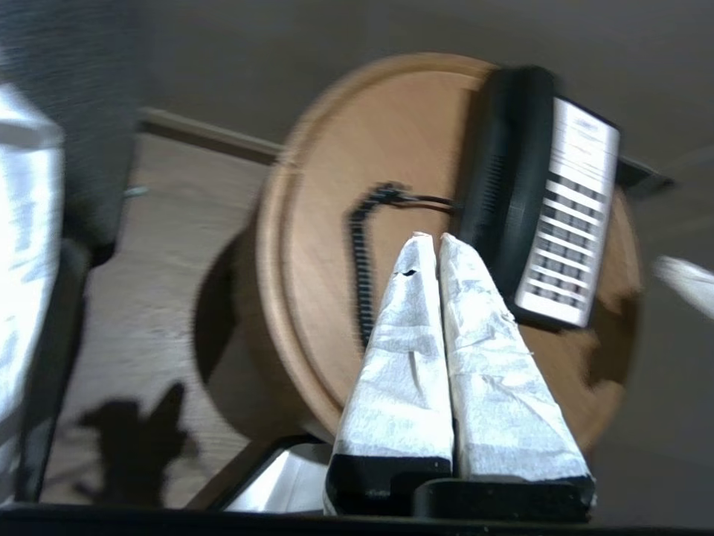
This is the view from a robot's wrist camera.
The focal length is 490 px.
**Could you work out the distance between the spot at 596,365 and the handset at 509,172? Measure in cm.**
Roughly 23.8 centimeters

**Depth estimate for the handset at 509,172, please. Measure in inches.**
Roughly 16.0 inches

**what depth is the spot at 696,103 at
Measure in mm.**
Roughly 646 millimeters

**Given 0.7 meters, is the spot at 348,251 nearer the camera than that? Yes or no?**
Yes

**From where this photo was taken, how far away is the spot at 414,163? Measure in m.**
Roughly 0.456 meters

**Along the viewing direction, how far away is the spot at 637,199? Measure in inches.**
Roughly 38.2 inches

